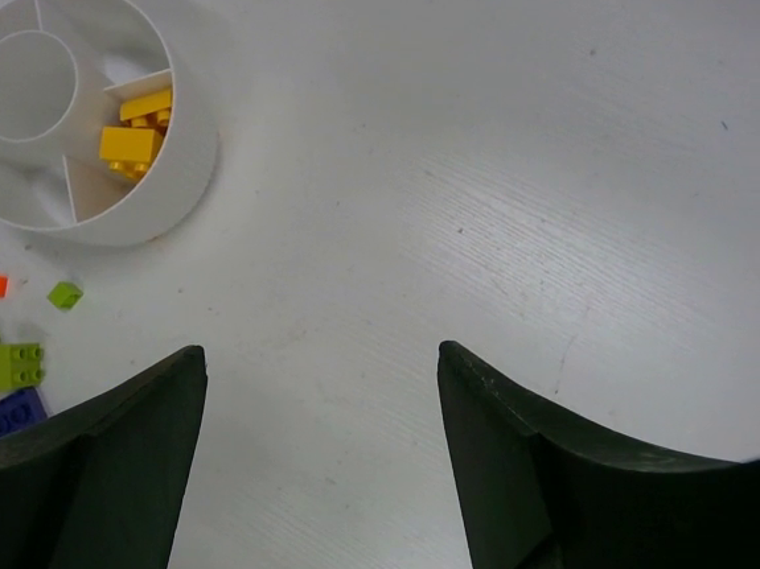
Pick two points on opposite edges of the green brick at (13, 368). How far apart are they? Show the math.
Actual span ~ 3.1 cm
Edge pixels: (13, 345), (13, 388)
Apparent span = 388 - 345 = 43 px
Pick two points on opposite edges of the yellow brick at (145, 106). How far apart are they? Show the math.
Actual span ~ 3.1 cm
Edge pixels: (120, 114), (171, 98)
Apparent span = sqrt((171 - 120)**2 + (114 - 98)**2) = 53 px
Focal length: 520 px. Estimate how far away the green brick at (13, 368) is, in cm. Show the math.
Distance = focal length * actual span / apparent span = 520 * 3.1 / 43 = 37.5 cm
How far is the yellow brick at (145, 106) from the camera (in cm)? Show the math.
Distance = focal length * actual span / apparent span = 520 * 3.1 / 53 = 30.4 cm
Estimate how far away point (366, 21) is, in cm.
37.9
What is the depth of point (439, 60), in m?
0.370
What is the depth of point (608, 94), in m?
0.353
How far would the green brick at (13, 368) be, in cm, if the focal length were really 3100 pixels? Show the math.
Distance = focal length * actual span / apparent span = 3100 * 3.1 / 43 = 223.5 cm
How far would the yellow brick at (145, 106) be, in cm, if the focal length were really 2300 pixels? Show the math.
Distance = focal length * actual span / apparent span = 2300 * 3.1 / 53 = 134.5 cm
